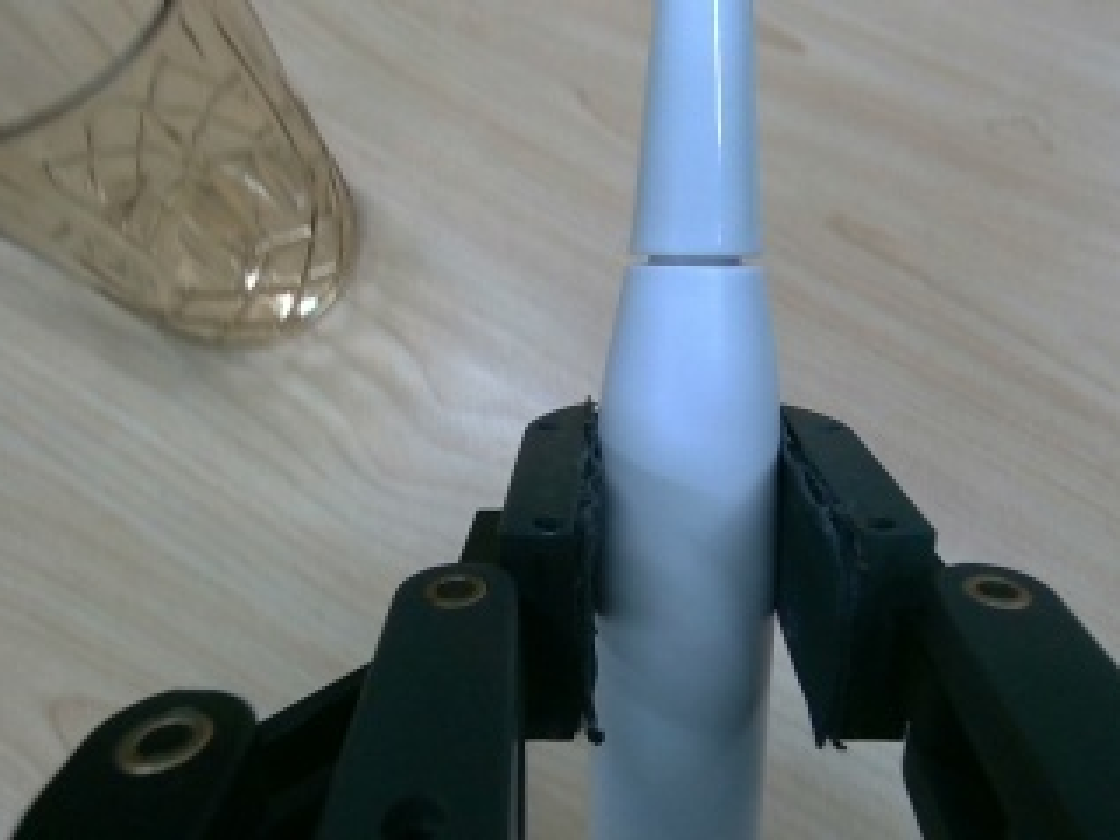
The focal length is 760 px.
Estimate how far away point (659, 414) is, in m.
0.088
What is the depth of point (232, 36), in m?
0.151
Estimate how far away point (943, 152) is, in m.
0.237
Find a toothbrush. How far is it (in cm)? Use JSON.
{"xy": [687, 411], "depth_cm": 8.7}
